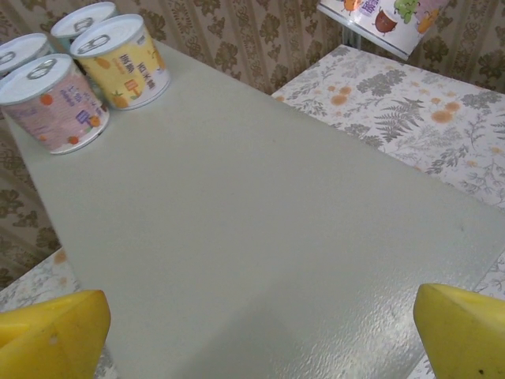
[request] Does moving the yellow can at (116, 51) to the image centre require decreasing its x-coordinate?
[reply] No
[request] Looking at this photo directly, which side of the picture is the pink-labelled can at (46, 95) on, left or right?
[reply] Left
